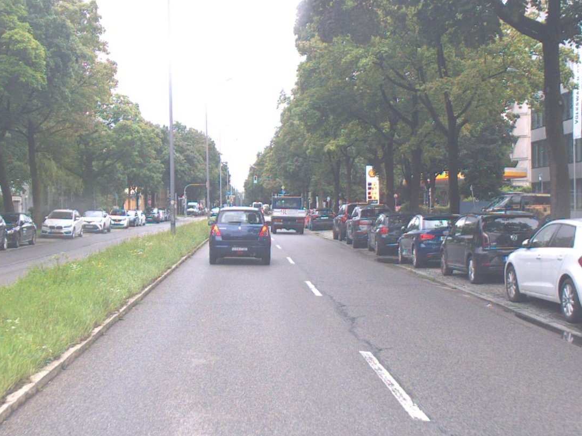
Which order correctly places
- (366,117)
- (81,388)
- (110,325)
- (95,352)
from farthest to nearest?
(366,117) → (110,325) → (95,352) → (81,388)

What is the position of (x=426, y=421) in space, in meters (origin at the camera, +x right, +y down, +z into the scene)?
(0.98, 1.41, 6.39)

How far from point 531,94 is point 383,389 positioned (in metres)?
24.1

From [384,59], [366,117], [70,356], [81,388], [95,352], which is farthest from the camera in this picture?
[366,117]

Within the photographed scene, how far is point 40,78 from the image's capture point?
36.3m

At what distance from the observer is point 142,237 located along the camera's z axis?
25142 millimetres

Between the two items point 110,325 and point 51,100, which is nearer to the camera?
point 110,325

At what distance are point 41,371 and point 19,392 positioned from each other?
674 millimetres

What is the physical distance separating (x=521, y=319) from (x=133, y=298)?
233 inches

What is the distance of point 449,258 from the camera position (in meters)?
20.7

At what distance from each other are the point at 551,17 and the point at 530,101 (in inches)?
512

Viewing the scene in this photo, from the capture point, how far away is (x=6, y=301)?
10.2m

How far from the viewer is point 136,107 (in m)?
74.7

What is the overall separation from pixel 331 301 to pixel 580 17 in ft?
36.6

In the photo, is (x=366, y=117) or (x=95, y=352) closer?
(x=95, y=352)

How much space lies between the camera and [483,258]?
18.1 meters

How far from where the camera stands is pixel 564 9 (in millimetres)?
23060

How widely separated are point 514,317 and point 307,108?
2449cm

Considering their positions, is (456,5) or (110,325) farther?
(456,5)

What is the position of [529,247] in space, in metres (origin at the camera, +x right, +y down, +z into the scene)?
(3.94, 0.47, 14.57)

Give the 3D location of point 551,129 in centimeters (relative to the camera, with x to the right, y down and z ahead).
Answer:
(607, -198, 2052)

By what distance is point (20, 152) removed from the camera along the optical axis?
61.9m

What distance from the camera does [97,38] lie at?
47982mm
